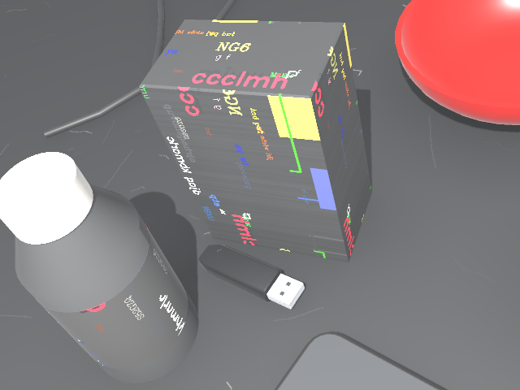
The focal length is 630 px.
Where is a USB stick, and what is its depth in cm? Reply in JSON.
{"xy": [250, 275], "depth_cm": 27.8}
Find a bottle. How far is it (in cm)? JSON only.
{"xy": [97, 269], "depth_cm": 21.5}
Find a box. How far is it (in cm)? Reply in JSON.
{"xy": [266, 132], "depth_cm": 23.2}
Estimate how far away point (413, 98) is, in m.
0.341
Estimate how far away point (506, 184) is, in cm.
29.0
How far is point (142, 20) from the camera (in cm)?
46.0
